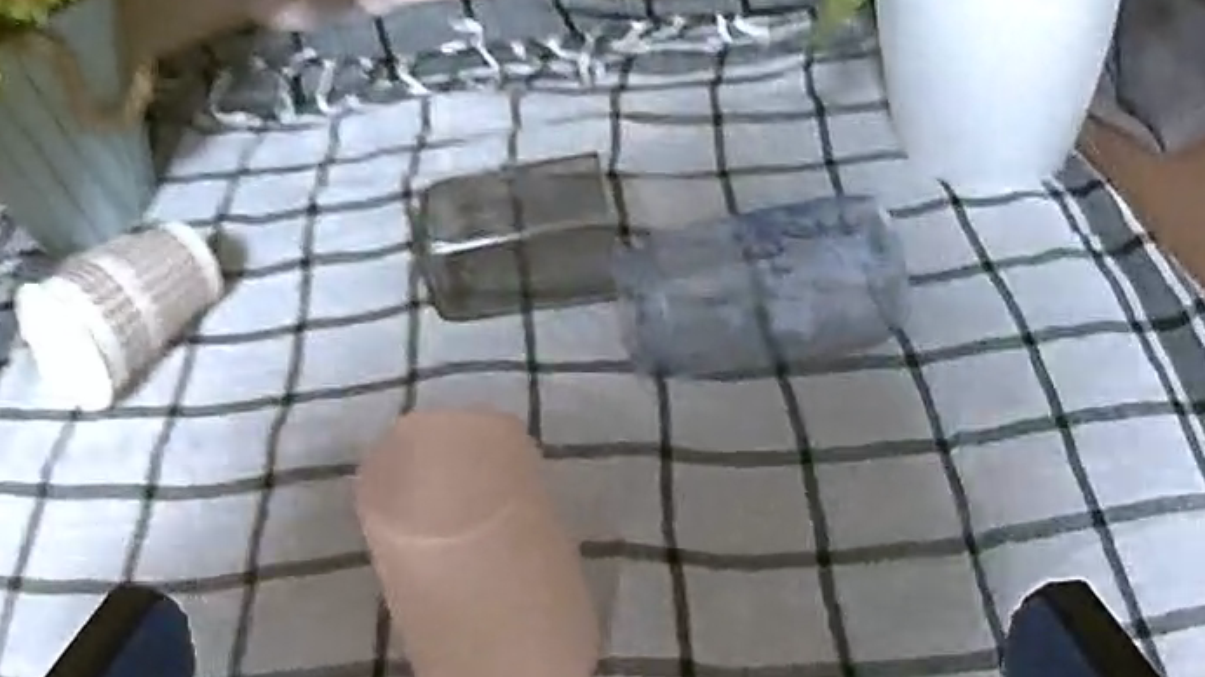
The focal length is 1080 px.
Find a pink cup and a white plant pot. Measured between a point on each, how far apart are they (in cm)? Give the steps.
Pink cup: pixel (479, 573), depth ≈ 31.3 cm
White plant pot: pixel (1002, 42), depth ≈ 49.3 cm
Gap in the image plane ≈ 31.4 cm
Depth gap = 49.3 − 31.3 = 18.0 cm
Total distance = √(gap in the image plane² + depth gap²) = √(31.4² + 18.0²) = 36.2 cm
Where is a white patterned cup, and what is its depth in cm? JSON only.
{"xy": [122, 303], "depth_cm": 49.5}
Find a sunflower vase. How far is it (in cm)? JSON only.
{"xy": [18, 58], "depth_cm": 51.1}
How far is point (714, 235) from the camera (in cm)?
45.5
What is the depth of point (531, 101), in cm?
67.6
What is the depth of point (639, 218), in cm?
57.6
